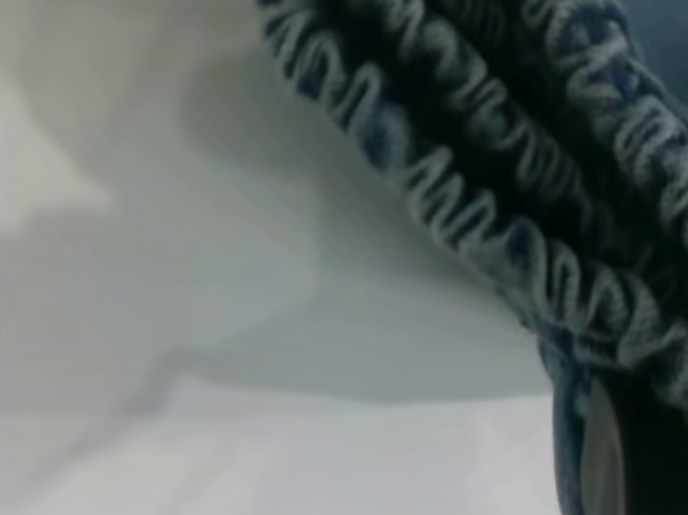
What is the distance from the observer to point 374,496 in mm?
237

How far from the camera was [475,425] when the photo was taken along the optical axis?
0.254m

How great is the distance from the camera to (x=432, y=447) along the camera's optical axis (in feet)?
0.803

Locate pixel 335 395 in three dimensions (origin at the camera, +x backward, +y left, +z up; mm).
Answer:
(-226, 2, -37)

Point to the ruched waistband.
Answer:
[517, 194]

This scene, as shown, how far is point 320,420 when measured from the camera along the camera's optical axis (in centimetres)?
22.4

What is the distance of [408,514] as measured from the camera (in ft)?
0.805

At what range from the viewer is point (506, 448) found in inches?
10.34

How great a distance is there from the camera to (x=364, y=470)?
23.2 centimetres

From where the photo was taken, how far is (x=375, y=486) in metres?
0.236
